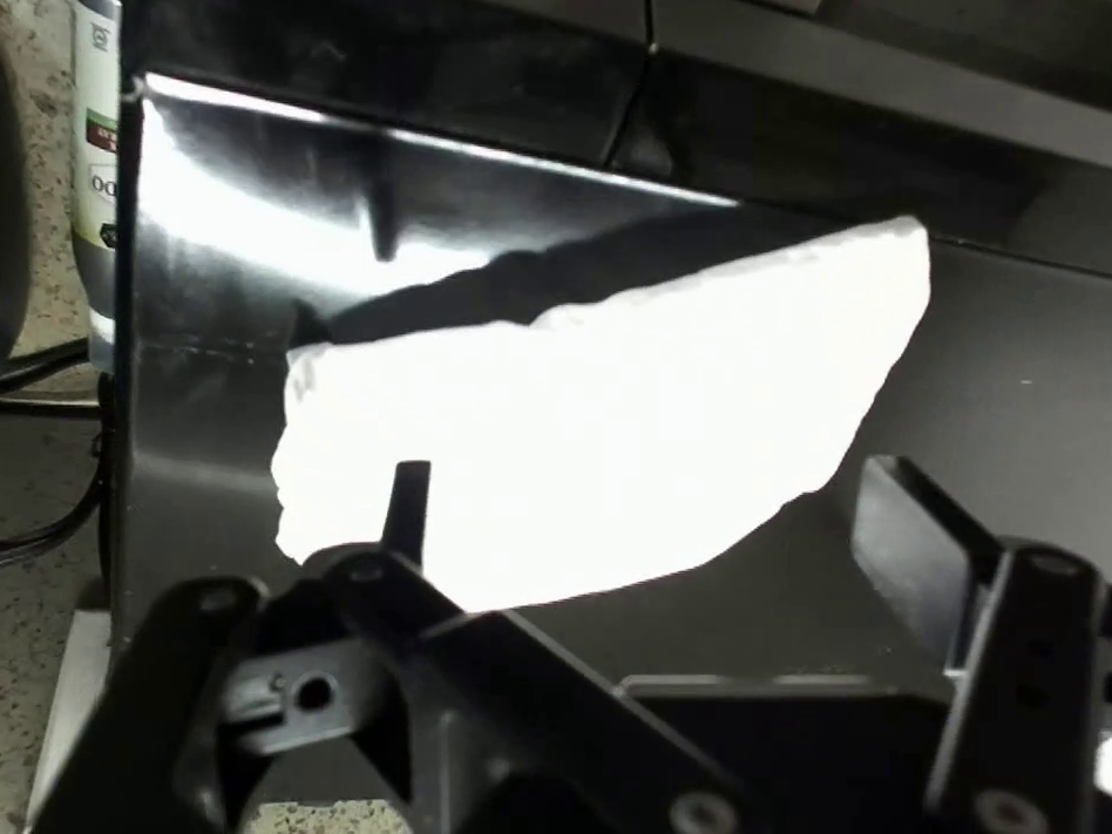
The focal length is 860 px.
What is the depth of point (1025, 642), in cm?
9.5
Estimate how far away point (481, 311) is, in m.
0.20
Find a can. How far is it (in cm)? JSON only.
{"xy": [92, 231], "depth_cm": 42.5}
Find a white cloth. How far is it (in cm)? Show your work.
Pixel: (623, 427)
Edges: (282, 506), (886, 375)
Span in pixels = sqrt((886 - 282)^2 + (506 - 375)^2) = 618 px
Physical span ≈ 15.7 cm
Distance from the camera = focal length * physical span / span in pixels = 860 * 15.7 / 618 = 21.8 cm
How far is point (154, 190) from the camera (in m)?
0.16
